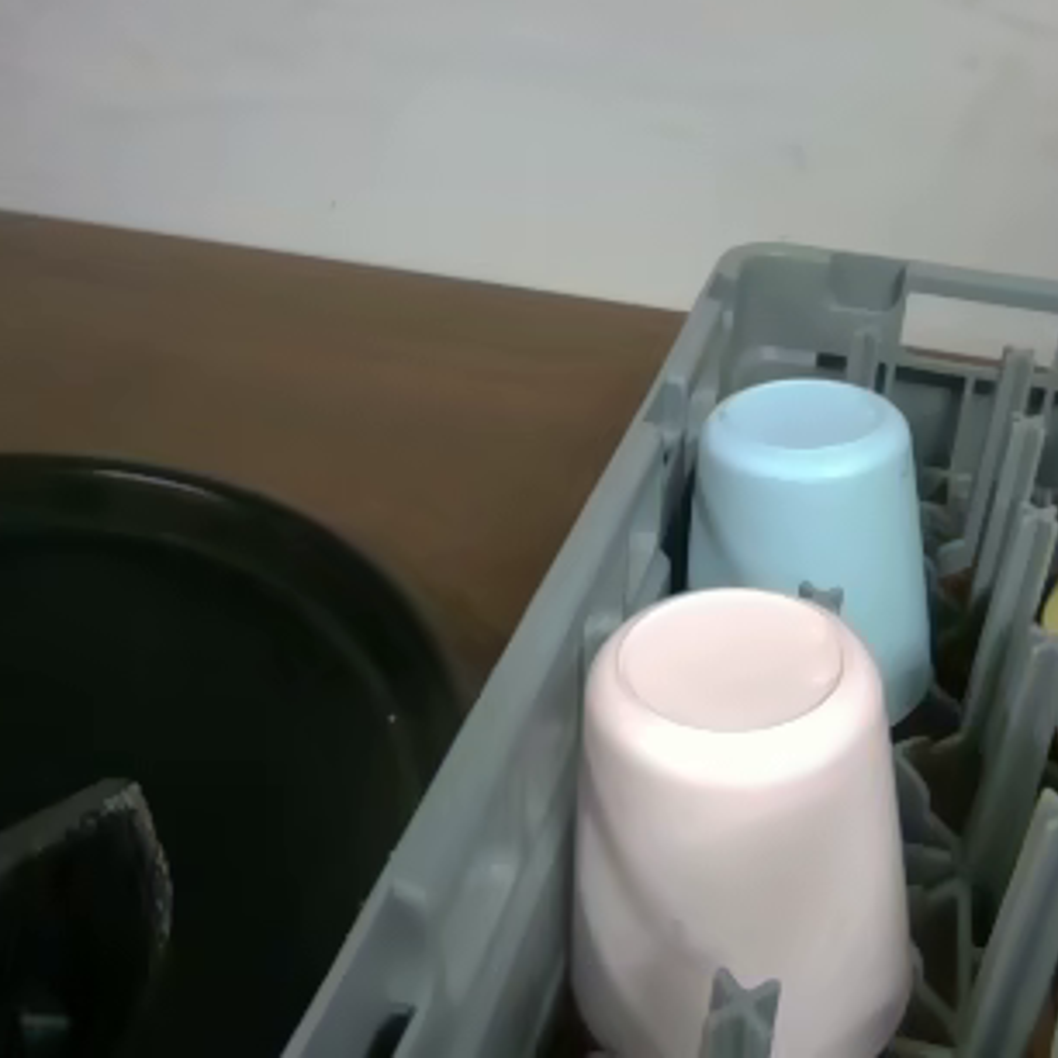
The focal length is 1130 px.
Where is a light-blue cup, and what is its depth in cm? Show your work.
Pixel: (807, 471)
Edge pixels: (689, 551), (921, 551)
Size in pixels = 921 - 689 = 232 px
Actual size ≈ 6.3 cm
Depth = focal length * actual size / size in pixels = 1130 * 6.3 / 232 = 30.7 cm
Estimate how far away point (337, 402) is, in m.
0.517
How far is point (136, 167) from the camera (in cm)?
66.8
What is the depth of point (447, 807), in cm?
18.8
